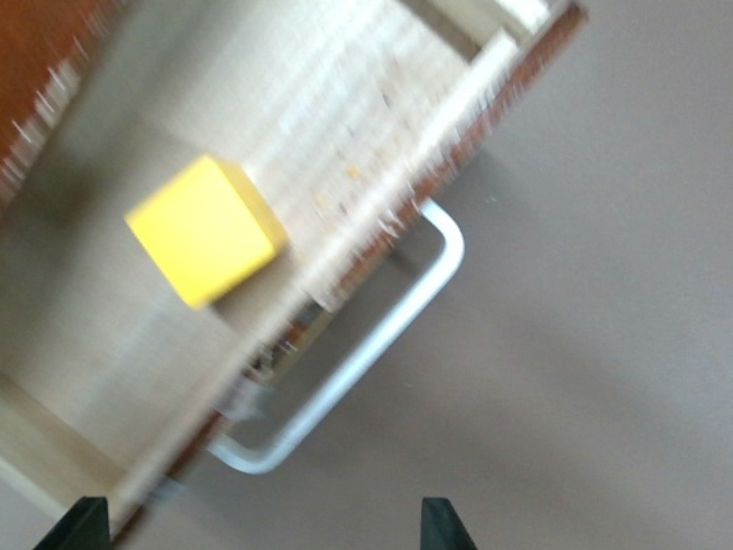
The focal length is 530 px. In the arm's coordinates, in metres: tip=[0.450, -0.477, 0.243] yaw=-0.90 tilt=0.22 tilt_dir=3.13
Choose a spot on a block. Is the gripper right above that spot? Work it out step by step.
Block: at (203, 230)
Going straight down, the gripper lands at: (331, 312)
Error right in the image ≈ -0.043 m
Error up in the image ≈ 0.080 m
Image right, in the arm's axes = (cos(yaw), sin(yaw)) = (cos(-0.90), sin(-0.90)) = (0.622, -0.783)
Image up, in the arm's axes = (-sin(yaw), cos(yaw)) = (0.783, 0.622)
Move = error right · image right + error up · image up = -0.043 · (0.622, -0.783) + 0.080 · (0.783, 0.622) = (0.036, 0.083) m
New position = tip + move = (0.450, -0.477) + (0.036, 0.083) = (0.486, -0.394) m
Distance to move = √(0.036² + 0.083²) = 0.090 m
Lined up (within 0.02 m)? 0.090 ≥ 0.02, so no
